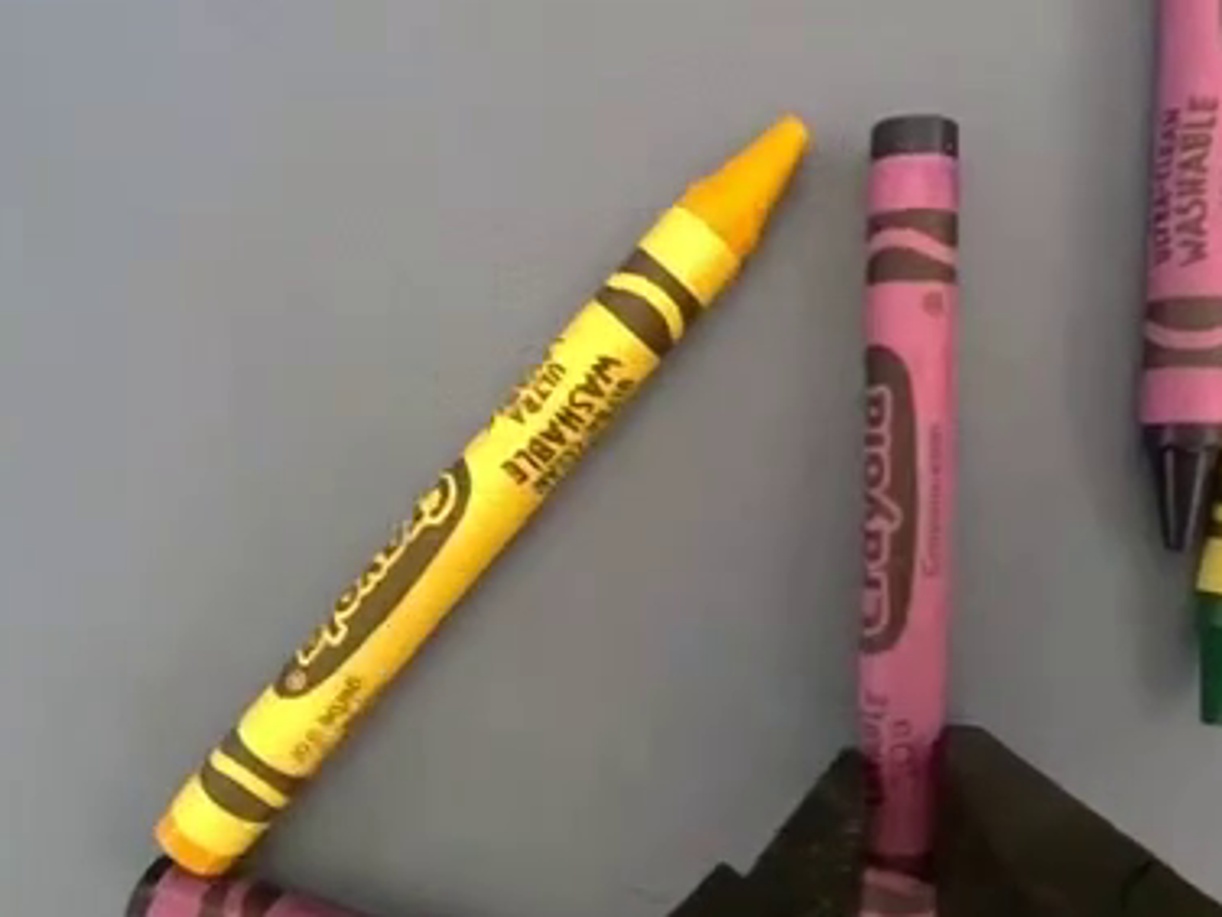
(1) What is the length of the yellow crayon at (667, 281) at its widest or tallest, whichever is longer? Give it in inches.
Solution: 4 inches
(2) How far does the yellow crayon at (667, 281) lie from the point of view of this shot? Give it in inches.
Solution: 4 inches
